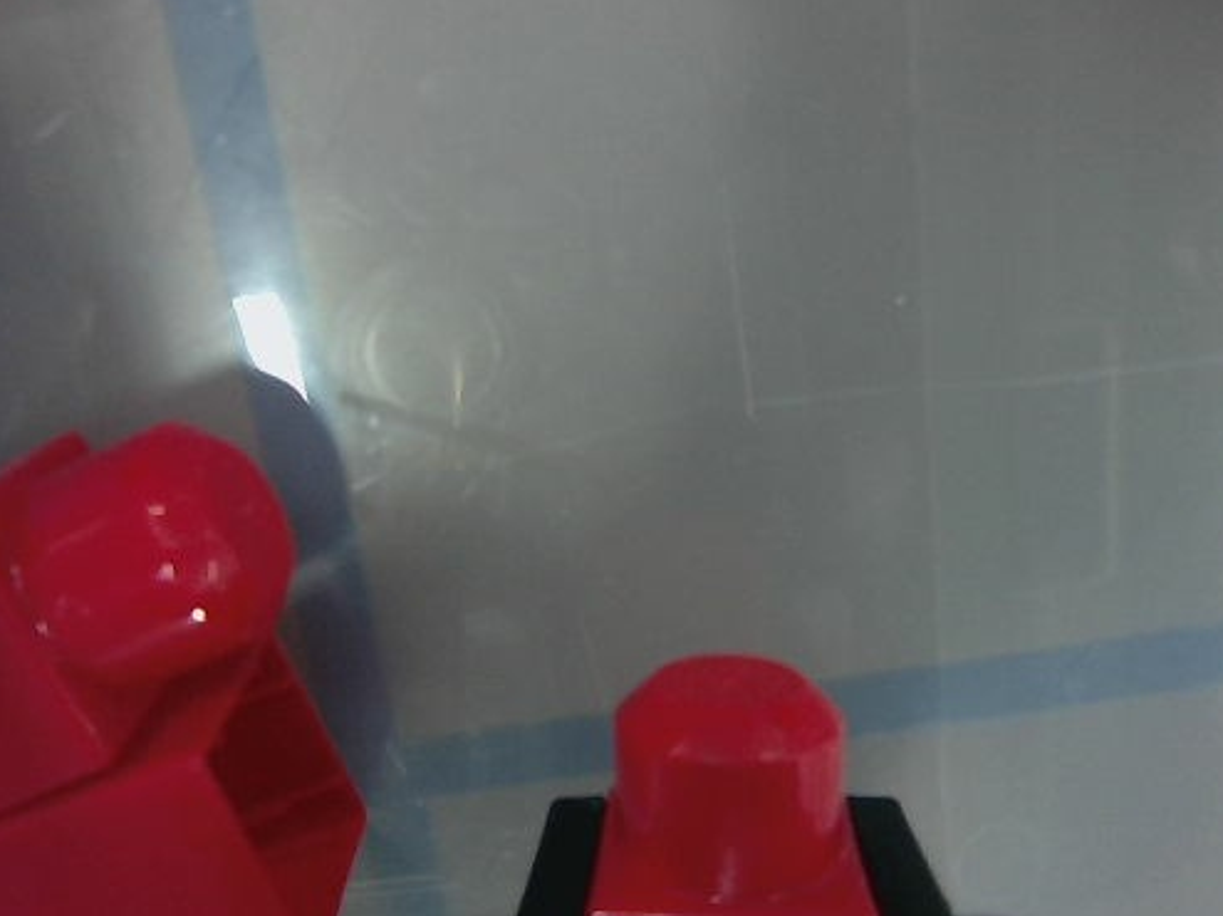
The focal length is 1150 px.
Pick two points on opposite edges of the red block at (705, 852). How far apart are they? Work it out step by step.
True size ≈ 3.0 cm
Endpoints: (599, 857), (854, 847)
Size in pixels = √((854 - 599)² + (857 - 847)²) = 255 px
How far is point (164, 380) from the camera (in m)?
0.15
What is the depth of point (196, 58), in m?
0.14
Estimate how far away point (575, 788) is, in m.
0.17
